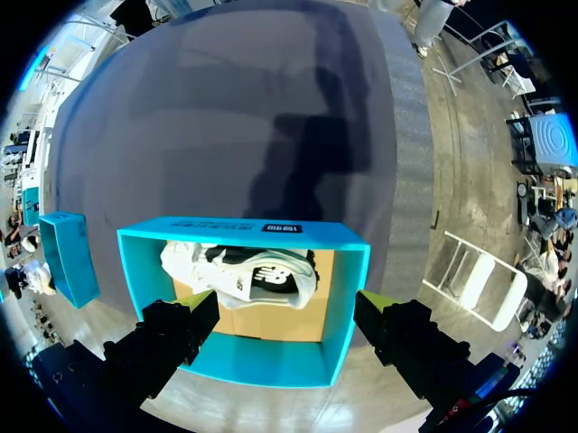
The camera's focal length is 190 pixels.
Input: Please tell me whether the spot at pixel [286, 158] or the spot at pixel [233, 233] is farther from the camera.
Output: spot at pixel [286, 158]
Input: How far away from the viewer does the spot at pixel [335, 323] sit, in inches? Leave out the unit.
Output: 11.7
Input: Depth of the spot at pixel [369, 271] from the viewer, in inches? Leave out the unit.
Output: 14.2
